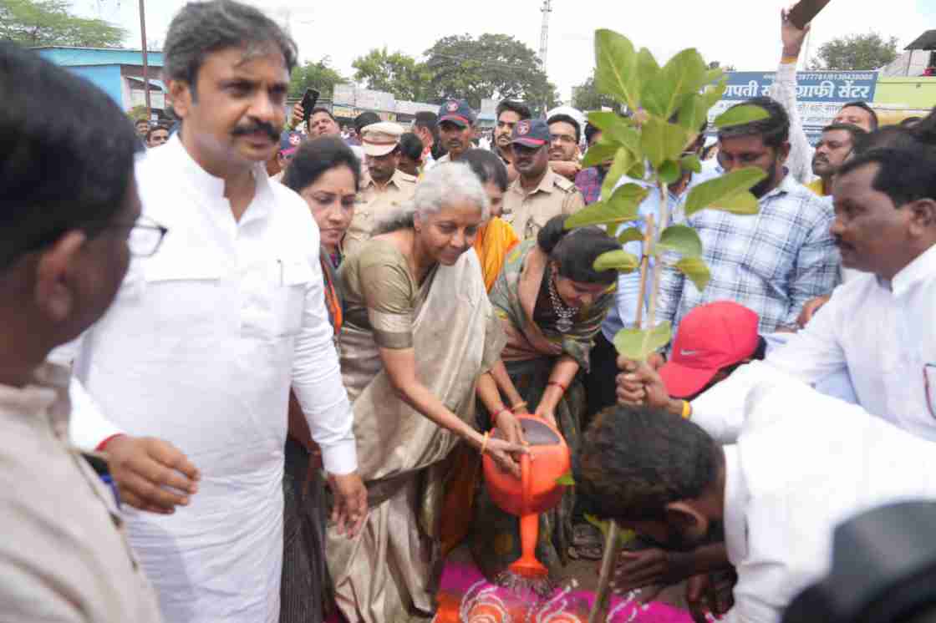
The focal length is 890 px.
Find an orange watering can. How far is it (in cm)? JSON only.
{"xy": [531, 496], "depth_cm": 220.0}
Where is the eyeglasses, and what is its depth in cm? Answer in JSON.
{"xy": [142, 235], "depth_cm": 135.4}
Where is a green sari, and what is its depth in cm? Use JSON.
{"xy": [531, 383], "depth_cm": 284.4}
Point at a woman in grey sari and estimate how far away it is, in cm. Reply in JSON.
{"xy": [413, 392], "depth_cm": 232.9}
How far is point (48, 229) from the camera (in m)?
1.094
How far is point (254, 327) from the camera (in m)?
1.742
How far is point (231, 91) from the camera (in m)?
1.713
